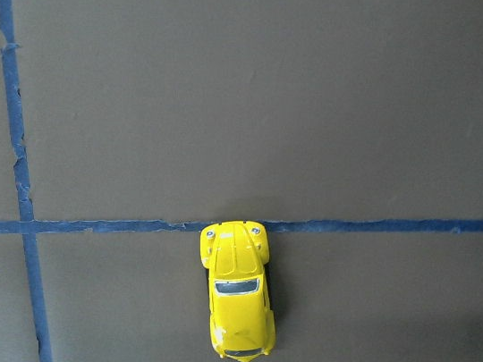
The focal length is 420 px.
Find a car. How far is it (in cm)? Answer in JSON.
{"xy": [234, 251], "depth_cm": 27.9}
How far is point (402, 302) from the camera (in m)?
0.313
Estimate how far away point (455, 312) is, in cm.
31.4
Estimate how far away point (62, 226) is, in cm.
30.4
